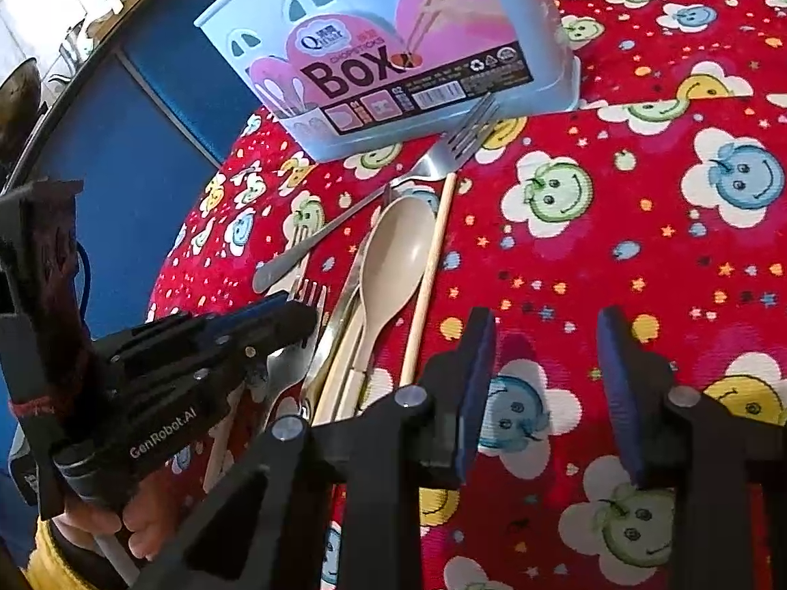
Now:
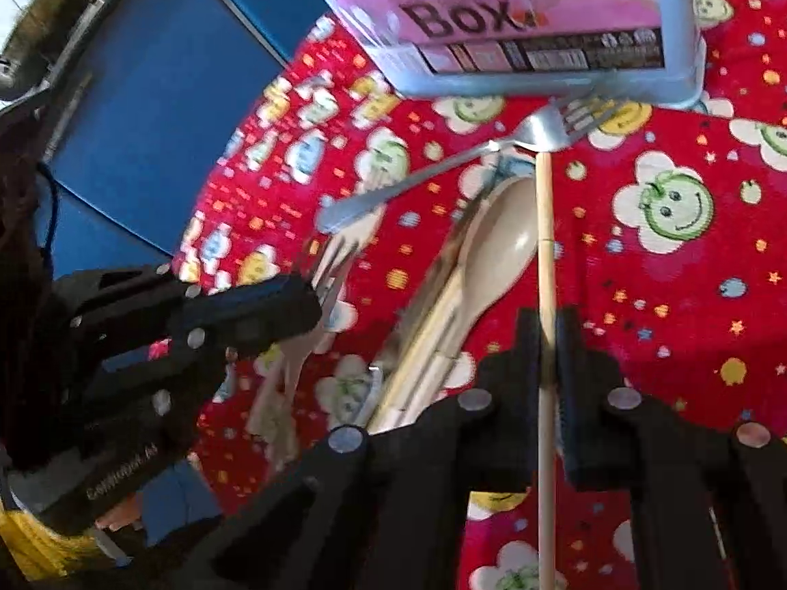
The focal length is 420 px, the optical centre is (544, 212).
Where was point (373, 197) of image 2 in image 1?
[296, 251]
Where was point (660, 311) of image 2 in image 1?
[559, 288]
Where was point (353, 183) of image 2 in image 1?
[280, 245]
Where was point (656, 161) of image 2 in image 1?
[533, 159]
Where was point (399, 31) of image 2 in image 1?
[304, 95]
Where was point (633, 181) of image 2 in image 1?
[516, 181]
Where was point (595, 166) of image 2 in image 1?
[480, 178]
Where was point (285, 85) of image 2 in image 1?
[221, 179]
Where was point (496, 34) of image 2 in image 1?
[383, 81]
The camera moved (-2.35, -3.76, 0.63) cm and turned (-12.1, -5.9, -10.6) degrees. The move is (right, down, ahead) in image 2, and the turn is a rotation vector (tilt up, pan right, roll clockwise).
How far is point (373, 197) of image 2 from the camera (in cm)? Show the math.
Match in image 1: (296, 251)
Lens distortion: too large to triangulate
Depth by eye ≈ 20.9 cm
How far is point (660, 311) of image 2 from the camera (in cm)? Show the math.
Match in image 1: (559, 288)
Lens distortion: small
With the camera's turn undone = (559, 288) rotated by (12.1, 5.9, 10.6) degrees = (596, 205)
Disparity in y = 205 − 311 = -106 px
Pixels from centre = 205 − 212 = -7 px
Depth = (focal length × move down − pixels from centre × move ahead) ÷ disparity = (420 × (-3.76) − (-7) × 0.63) ÷ (-106) = (-1579.2 − (-4.41)) ÷ (-106) = -1574.79 ÷ (-106) = 14.9 cm
